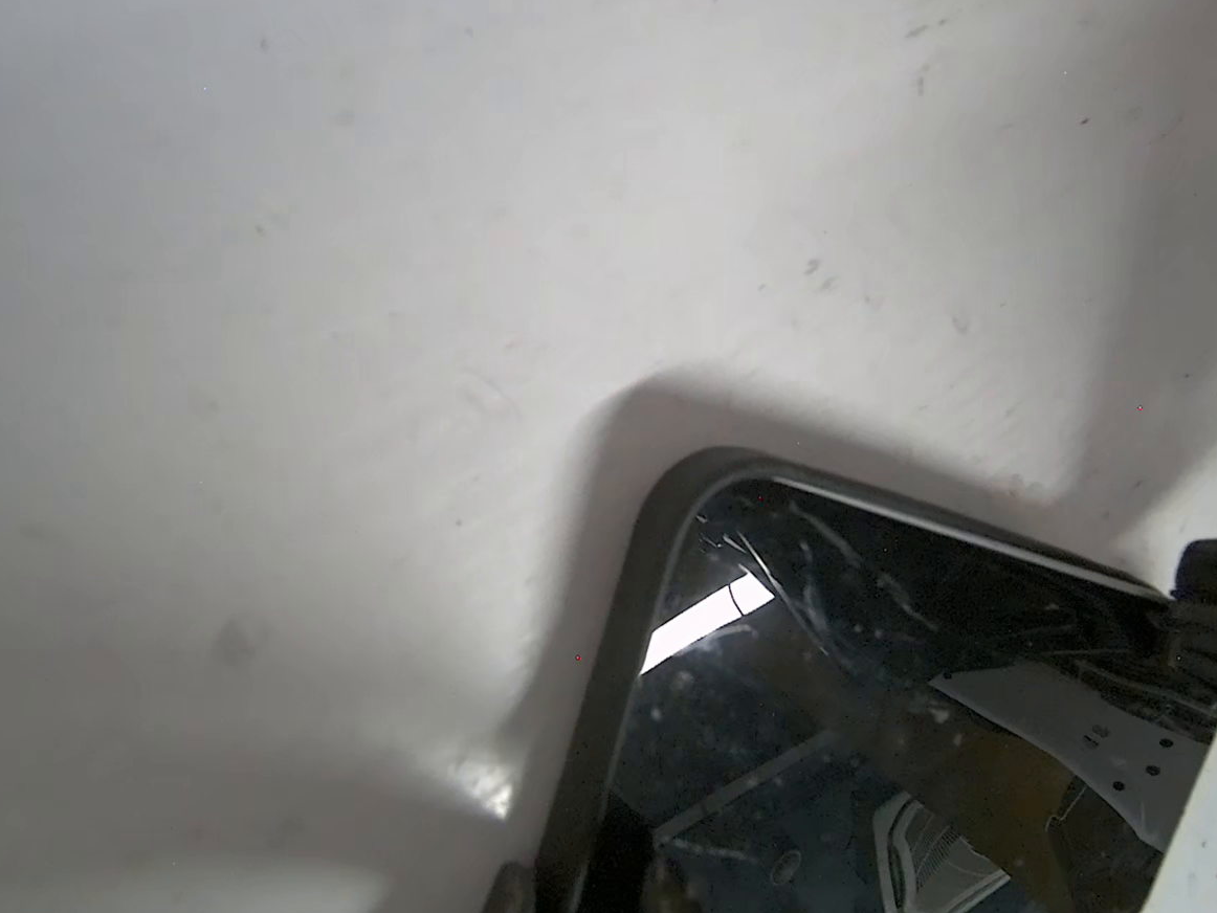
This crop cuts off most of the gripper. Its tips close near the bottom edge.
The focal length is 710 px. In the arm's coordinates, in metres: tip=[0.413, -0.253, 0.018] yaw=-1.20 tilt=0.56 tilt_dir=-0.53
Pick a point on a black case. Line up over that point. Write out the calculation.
Black case: at (596, 738)
Where the gripper would land: (579, 899)
Offset right in the image ≈ 0.003 m
Offset up in the image ≈ 0.020 m
Image right, in the arm's axes = (cos(yaw), sin(yaw)) = (cos(-1.20), sin(-1.20)) = (0.362, -0.932)
Image up, in the arm's axes = (-sin(yaw), cos(yaw)) = (0.932, 0.362)
Move = offset right × image right + offset up × image up = 0.003 × (0.362, -0.932) + 0.020 × (0.932, 0.362) = (0.020, 0.004) m
Target = tip + move = (0.413, -0.253) + (0.020, 0.004) = (0.433, -0.249) m
Length of the move = √(0.020² + 0.004²) = 0.02040 m
Lined up already (within 0.02 m)? 0.02040 ≥ 0.02, so no
